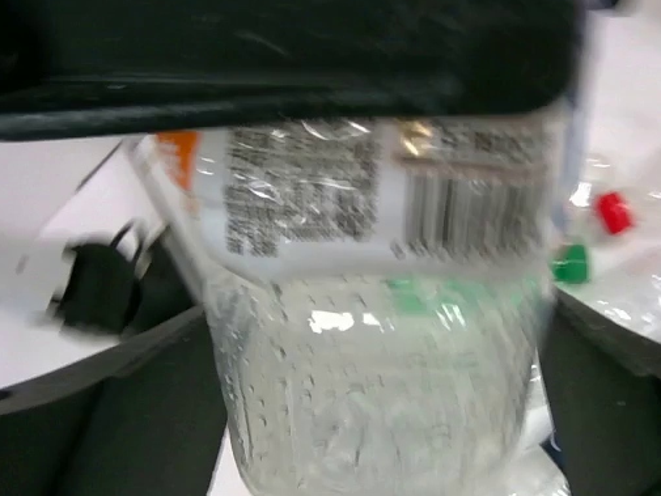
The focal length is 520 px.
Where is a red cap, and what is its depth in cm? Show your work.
Location: (610, 206)
Edge pixels: (604, 194), (623, 231)
Apparent span = √((623 - 604)² + (231 - 194)²) = 42 px
True span ≈ 3.0 cm
Distance from the camera = focal length · true span / apparent span = 520 · 3.0 / 42 = 37.1 cm
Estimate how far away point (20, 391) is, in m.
0.080
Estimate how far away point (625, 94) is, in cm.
44.0
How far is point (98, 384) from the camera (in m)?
0.082
